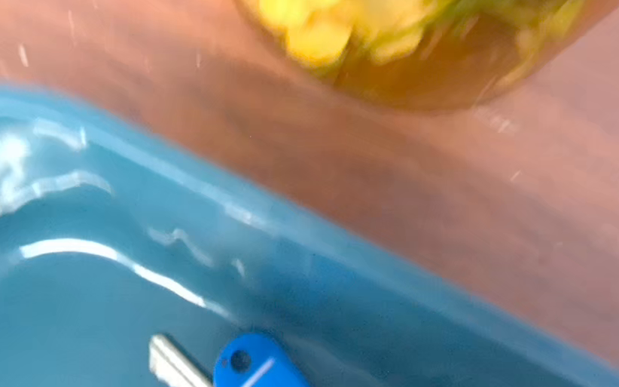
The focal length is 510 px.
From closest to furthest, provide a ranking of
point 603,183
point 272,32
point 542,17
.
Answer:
point 542,17 < point 272,32 < point 603,183

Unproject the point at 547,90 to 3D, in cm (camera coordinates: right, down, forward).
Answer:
(9.0, -3.8, 21.0)

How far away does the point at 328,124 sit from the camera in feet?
0.614

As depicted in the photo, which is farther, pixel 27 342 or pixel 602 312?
pixel 602 312

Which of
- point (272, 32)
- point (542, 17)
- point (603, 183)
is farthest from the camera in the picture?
point (603, 183)

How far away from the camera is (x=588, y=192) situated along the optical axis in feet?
0.655

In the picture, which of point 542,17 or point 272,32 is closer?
point 542,17

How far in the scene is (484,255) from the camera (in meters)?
0.184

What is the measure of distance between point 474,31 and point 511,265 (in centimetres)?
8.0

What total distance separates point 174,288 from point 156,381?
0.026 meters

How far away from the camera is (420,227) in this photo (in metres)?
0.182

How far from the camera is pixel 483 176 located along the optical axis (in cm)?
19.4

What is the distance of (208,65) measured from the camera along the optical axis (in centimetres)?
18.6

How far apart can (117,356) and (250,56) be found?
109mm

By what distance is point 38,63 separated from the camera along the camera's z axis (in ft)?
0.565

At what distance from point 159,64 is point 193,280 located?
77 mm

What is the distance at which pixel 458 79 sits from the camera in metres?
0.168

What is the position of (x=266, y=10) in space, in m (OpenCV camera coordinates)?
(-0.015, -0.056, 0.163)

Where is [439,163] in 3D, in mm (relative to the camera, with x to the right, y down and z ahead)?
(45, -11, 191)

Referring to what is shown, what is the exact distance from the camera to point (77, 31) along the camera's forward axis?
179mm

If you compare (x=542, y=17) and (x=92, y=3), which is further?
(x=92, y=3)

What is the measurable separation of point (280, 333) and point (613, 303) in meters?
0.114
